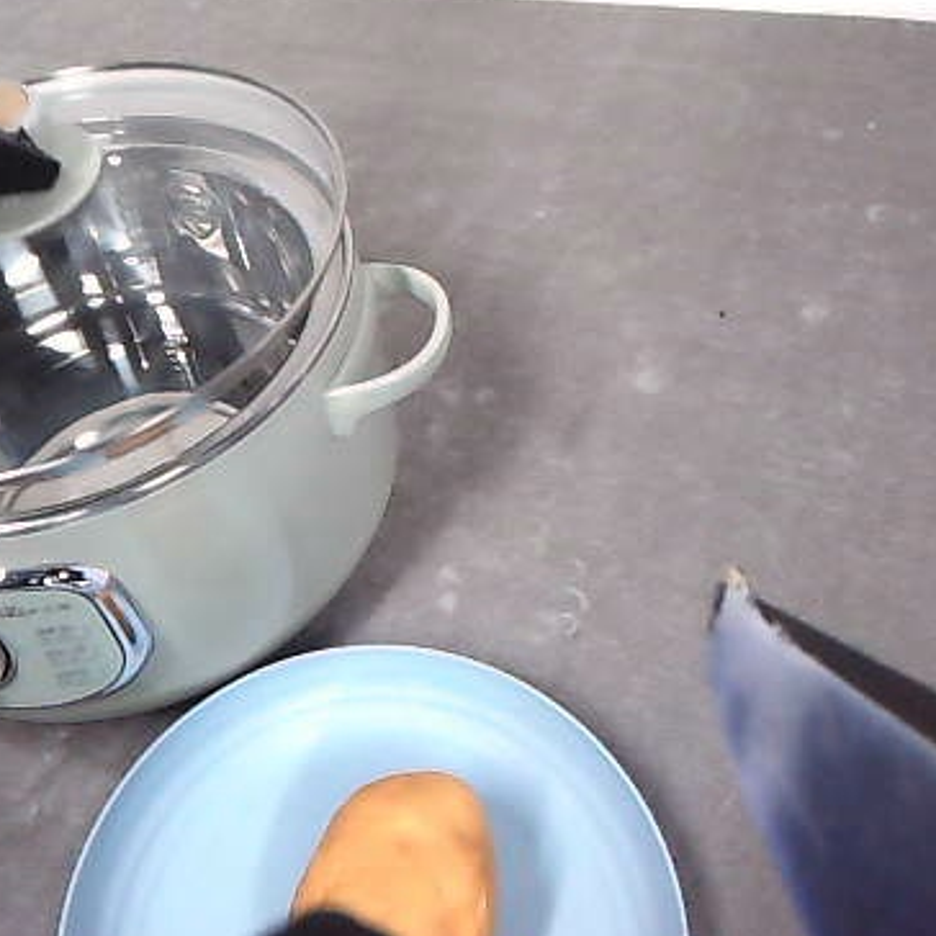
**how far left or right do the fingers have to go to be in line with the plate at pixel (186, 880)
Answer in mm. Tell me briefly.**
42 mm to the left, approximately.

**Robot, how far forward along the tool axis is the plate at pixel (186, 880) from your fingertips (mm)? Tell me briefly.**
About 203 mm.

